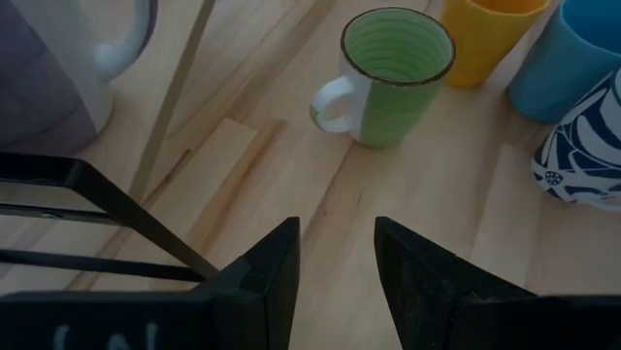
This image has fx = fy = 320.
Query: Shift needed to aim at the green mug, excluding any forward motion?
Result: That's 68mm to the right and 48mm up.
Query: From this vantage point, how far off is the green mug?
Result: About 287mm from the camera.
